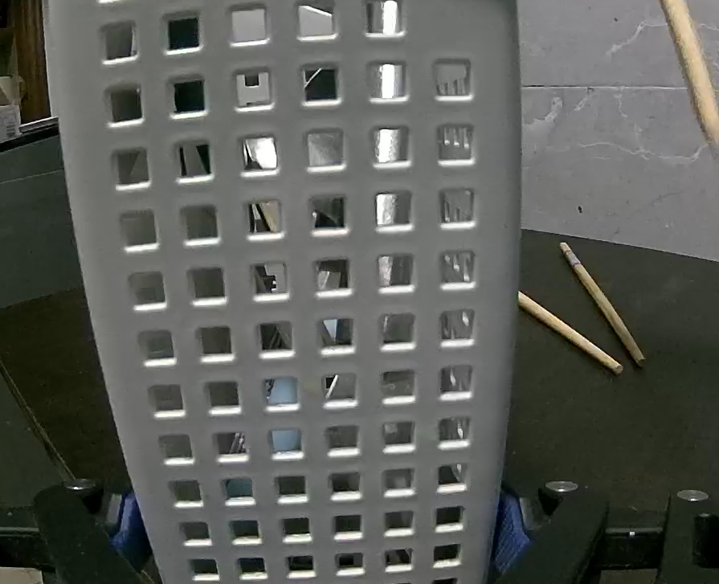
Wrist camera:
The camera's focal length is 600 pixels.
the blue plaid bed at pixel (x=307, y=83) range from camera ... Can't see any blue plaid bed.
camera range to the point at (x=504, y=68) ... 82 millimeters.
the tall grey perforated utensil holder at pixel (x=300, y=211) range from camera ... 85 millimeters.
